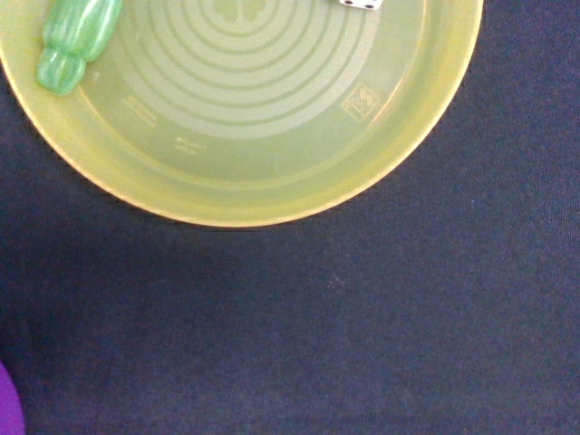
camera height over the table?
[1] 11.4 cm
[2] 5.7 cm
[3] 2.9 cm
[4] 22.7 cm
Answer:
[4]
